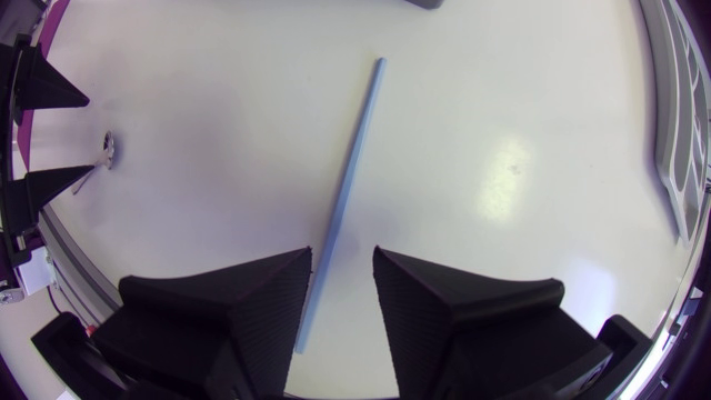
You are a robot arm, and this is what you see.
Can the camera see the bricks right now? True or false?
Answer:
false
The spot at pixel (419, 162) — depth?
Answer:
Maybe 12.0 cm.
